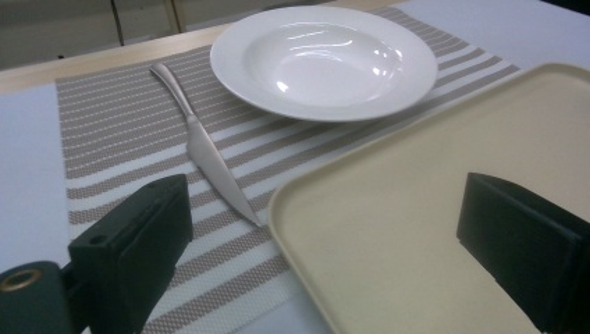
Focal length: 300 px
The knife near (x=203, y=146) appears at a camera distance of 0.239m.
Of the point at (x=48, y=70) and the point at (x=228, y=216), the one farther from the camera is the point at (x=48, y=70).
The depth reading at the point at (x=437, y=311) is 0.164m.
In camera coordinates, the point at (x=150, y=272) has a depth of 0.068m.
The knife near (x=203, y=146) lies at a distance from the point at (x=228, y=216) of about 0.068m.
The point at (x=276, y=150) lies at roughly 0.243m from the camera.
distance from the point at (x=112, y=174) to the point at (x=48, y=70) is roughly 0.240m
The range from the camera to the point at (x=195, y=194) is 0.213m.
